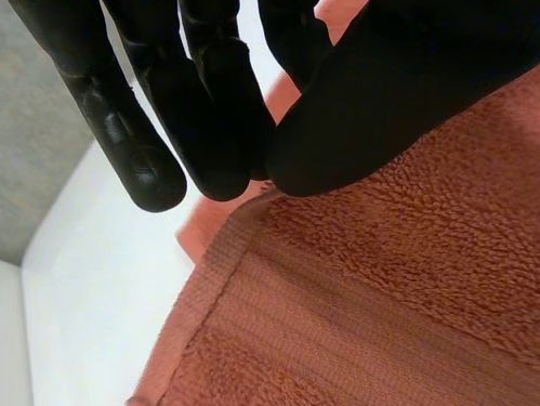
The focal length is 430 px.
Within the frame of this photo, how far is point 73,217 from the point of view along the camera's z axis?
0.557 meters

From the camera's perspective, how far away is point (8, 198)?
62.3 cm

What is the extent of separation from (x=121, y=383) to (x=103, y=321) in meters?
0.077

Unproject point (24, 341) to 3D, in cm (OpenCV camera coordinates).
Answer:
(-28.3, 16.0, 48.3)

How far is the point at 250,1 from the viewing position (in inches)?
18.39

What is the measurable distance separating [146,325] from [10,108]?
439 millimetres

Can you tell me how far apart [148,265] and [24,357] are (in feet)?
0.752

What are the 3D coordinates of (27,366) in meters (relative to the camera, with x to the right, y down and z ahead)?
(-0.258, 0.174, 0.447)

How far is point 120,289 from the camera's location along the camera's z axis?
37.1cm

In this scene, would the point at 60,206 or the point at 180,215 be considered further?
the point at 60,206

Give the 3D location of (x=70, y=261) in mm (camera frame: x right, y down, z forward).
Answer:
(-232, 68, 491)

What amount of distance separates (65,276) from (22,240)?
8.86 inches

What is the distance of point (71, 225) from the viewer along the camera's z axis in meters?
0.545

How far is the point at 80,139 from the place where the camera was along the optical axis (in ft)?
2.117

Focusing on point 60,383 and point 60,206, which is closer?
point 60,383

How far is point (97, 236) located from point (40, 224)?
256 millimetres

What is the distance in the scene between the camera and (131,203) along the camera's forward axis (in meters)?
0.438

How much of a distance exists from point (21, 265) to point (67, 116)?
9.66 inches

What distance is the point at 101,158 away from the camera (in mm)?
586

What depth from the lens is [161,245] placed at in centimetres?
35.2
